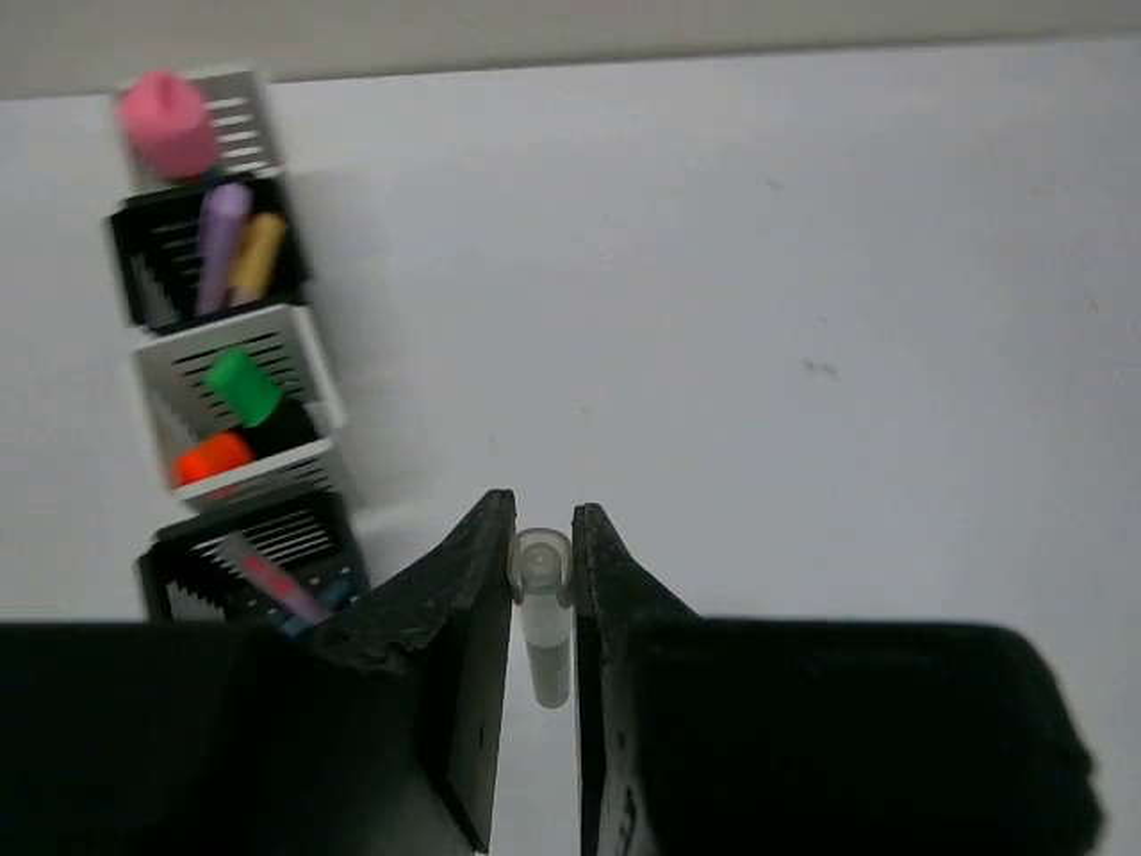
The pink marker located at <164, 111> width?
4.3 centimetres

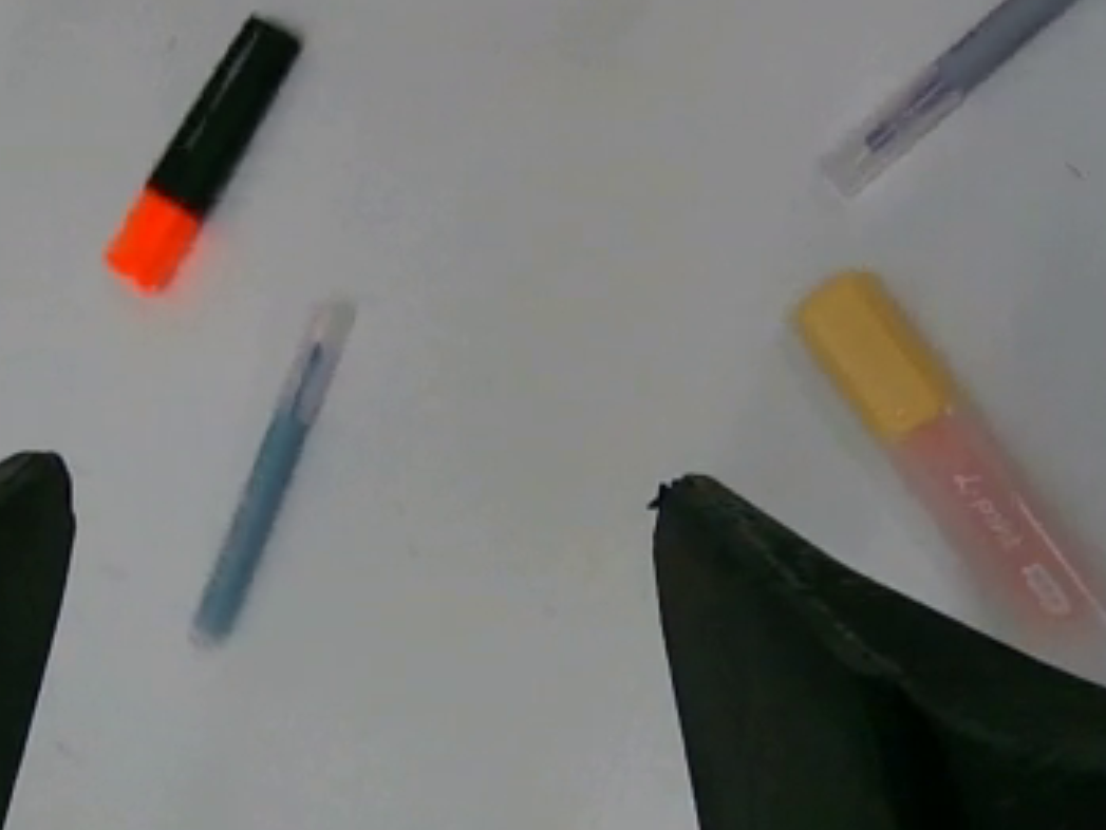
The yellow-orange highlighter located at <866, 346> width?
2.3 centimetres

